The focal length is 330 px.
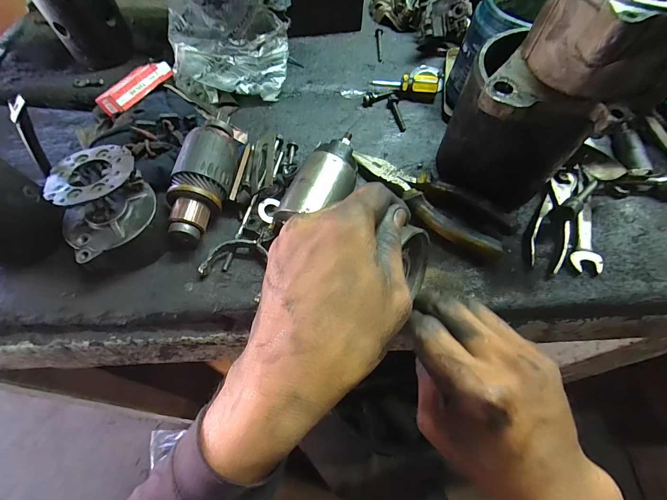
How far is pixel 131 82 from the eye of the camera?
0.355 meters

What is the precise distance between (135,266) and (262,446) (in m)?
0.230

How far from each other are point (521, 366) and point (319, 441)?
3.313 feet

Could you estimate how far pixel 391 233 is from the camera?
187 millimetres

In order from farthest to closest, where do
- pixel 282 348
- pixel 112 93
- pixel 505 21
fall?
pixel 112 93 → pixel 505 21 → pixel 282 348

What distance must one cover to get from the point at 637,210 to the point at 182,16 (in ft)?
1.771

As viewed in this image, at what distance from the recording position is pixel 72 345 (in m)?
0.292

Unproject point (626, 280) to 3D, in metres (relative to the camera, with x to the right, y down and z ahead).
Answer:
(0.257, 0.027, 0.286)

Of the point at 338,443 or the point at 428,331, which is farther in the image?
the point at 338,443

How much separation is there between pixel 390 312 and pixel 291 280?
1.99 inches

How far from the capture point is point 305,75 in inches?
16.55

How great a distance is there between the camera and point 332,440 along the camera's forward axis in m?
1.007

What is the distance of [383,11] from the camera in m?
0.473

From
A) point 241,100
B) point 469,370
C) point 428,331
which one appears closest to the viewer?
point 469,370

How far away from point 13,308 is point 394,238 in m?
0.330

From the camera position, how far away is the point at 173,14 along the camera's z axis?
0.388 meters

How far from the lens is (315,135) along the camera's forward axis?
38.0 centimetres

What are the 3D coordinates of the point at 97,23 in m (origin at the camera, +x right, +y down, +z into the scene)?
(-0.280, -0.269, 0.387)

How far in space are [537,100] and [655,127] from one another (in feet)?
0.743

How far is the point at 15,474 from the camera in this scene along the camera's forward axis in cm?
93.1

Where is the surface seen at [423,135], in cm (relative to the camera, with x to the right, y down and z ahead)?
(10.4, -13.3, 37.7)

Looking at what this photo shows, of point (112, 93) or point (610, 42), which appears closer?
point (610, 42)

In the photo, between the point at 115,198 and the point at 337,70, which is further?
the point at 337,70
